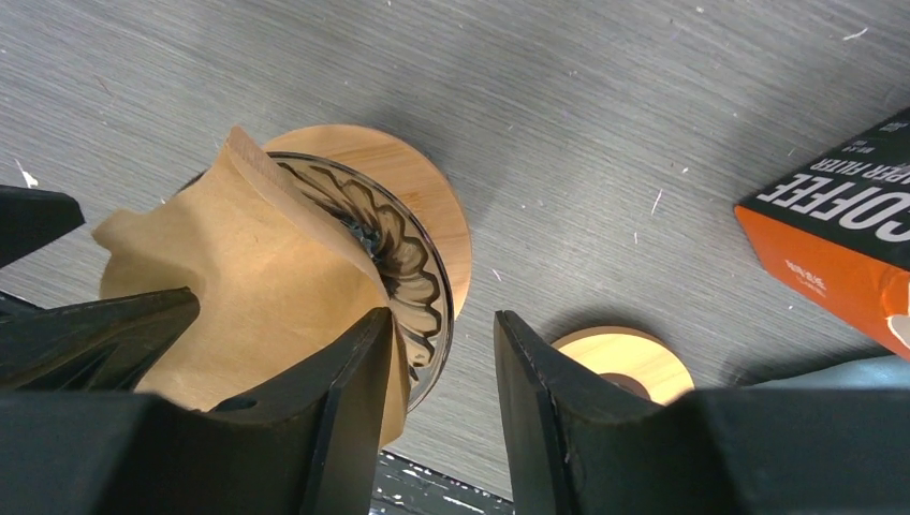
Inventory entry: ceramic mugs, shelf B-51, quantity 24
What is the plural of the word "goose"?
Geese
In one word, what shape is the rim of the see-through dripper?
Round
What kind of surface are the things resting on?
A grey, streaked surface
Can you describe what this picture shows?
Black gripper fingers are near a brown paper filter in a ribbed, see-through dripper, with round wooden pieces and an orange and black box nearby.
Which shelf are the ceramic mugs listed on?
The ceramic mugs are listed on shelf B-51.
How far apart sideways are the gripper tips and the filter box at [848, 236], and in what direction? Answer in mm. Leave out the unit. Use signs: + is right.
183
